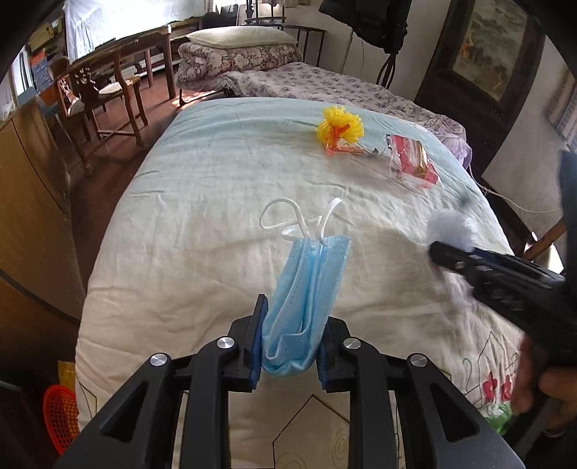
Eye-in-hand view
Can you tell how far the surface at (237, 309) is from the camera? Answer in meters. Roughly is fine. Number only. 0.13
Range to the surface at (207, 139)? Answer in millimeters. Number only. 227
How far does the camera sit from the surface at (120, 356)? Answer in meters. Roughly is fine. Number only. 0.10
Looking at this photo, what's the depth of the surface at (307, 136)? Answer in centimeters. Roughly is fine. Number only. 24
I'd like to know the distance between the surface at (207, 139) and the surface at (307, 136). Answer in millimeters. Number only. 118
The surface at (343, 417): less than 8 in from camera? Yep.
